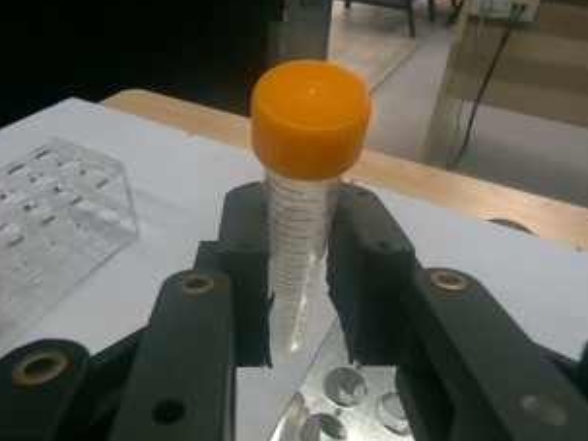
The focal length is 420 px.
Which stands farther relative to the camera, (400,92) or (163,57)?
(400,92)

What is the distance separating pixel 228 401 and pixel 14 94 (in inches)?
39.64

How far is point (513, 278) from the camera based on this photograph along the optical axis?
1.105 feet

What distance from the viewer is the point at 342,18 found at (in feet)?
11.481

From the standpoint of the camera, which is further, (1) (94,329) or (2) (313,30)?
(2) (313,30)

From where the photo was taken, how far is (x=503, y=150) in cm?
187.1

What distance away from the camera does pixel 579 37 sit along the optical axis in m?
1.221

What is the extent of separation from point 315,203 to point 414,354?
0.032 metres

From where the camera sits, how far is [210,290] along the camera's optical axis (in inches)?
2.70

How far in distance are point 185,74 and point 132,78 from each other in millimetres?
226

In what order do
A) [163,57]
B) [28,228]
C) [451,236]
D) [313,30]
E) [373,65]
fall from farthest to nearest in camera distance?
[373,65] > [313,30] > [163,57] > [451,236] > [28,228]

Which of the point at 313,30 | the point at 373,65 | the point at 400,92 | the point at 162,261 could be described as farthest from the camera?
the point at 373,65

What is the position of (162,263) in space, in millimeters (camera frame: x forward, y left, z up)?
(327, 104, -34)

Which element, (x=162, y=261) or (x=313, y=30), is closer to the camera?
(x=162, y=261)

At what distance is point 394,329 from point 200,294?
0.037m

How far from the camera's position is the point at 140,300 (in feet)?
0.978

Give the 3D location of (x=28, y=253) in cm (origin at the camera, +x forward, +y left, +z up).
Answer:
(28.0, 18.4, -2.3)

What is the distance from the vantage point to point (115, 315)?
0.942ft

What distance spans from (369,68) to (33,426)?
9.121 ft

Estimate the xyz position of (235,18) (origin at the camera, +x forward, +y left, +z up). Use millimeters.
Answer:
(1367, 191, 659)

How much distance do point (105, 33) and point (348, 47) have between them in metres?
2.203

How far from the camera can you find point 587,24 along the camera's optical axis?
1.197 metres

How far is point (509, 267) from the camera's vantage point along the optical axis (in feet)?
1.137
